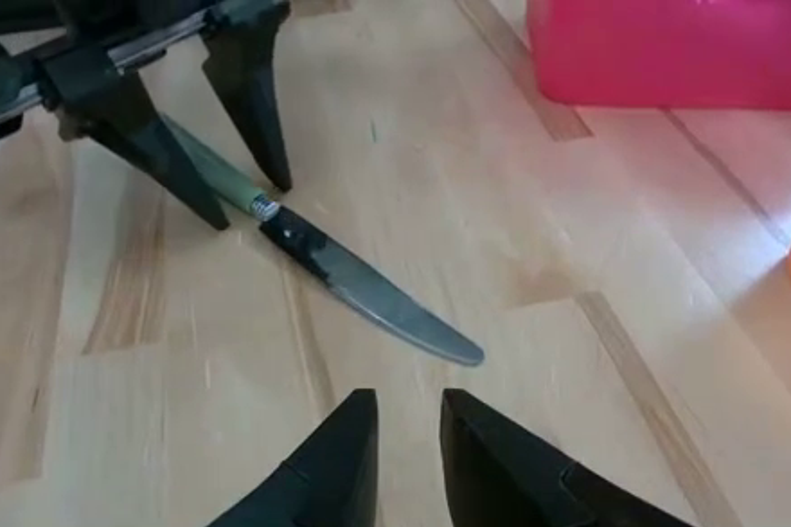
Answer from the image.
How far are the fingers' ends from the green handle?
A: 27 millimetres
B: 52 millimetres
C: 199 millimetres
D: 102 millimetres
C
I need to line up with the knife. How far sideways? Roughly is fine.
left by 15 millimetres
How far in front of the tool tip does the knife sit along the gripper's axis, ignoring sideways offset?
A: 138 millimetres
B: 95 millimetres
A
